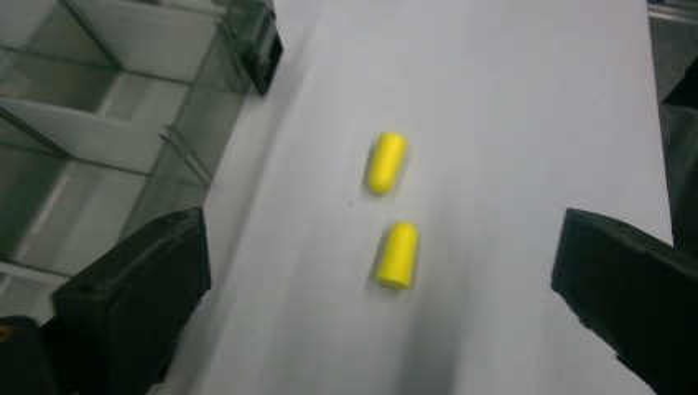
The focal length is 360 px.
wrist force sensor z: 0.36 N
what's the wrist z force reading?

The wrist z force reads 0.36 N.

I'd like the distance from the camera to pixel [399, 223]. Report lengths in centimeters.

~13.9 centimetres

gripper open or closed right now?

open

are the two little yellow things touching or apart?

apart

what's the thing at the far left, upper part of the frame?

clear-walled bin with compartments

